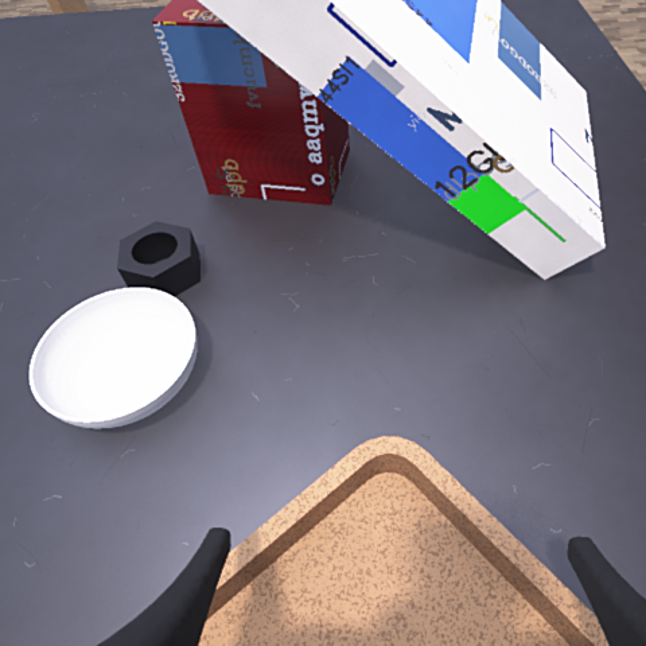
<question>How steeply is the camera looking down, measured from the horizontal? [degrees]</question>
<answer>52</answer>
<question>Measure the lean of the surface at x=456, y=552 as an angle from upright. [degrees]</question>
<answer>90</answer>
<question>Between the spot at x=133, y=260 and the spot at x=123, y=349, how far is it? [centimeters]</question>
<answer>5</answer>
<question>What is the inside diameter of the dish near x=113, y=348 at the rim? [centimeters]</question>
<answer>7</answer>
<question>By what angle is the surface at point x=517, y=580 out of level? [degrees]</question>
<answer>89</answer>
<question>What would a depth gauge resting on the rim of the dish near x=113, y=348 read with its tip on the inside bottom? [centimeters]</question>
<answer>2</answer>
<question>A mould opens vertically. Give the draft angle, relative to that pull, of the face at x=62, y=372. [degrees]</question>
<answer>45</answer>
